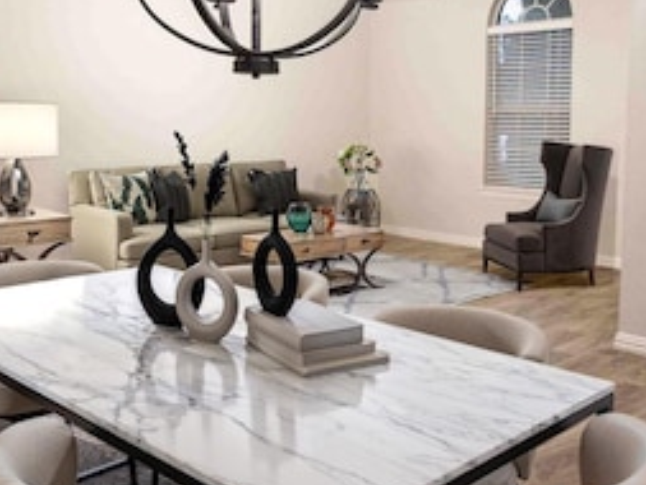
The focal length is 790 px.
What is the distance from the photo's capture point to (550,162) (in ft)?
20.1

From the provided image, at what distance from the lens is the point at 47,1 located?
17.6 ft

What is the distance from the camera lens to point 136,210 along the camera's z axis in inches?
213

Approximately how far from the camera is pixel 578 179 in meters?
5.94

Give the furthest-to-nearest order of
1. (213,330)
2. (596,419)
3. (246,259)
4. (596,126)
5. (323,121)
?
1. (323,121)
2. (596,126)
3. (246,259)
4. (213,330)
5. (596,419)

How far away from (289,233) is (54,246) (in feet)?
5.03

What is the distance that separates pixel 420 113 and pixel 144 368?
19.9 feet

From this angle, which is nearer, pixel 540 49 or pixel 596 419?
pixel 596 419

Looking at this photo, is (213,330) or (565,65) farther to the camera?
(565,65)

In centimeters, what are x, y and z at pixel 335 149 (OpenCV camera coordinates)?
(13, -92, 756)

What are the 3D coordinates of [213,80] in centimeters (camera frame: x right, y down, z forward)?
(-89, -135, 642)

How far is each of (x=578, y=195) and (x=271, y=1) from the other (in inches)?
119

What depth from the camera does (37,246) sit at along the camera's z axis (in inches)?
205

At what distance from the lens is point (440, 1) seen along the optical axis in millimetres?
7143

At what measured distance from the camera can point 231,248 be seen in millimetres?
5421

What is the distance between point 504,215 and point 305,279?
4.66 metres

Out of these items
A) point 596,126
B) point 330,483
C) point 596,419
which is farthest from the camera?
point 596,126

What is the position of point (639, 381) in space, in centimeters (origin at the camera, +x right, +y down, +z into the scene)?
(143, 62, 361)

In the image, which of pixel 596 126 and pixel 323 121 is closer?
pixel 596 126

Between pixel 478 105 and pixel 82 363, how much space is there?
5.76 metres

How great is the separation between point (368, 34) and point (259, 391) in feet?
21.6

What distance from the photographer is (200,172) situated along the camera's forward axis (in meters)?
6.22

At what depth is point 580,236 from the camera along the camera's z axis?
219 inches
